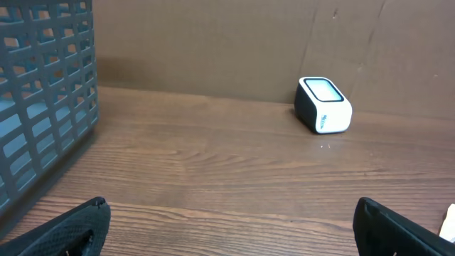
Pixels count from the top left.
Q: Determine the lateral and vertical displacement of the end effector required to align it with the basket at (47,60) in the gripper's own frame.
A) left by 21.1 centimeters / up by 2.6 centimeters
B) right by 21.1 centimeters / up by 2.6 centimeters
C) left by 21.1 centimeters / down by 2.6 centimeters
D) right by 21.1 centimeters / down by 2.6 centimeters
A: A
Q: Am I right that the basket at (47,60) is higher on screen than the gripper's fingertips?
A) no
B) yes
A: B
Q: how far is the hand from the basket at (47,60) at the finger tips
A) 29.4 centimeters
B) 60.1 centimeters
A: A
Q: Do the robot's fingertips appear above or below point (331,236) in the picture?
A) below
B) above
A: B
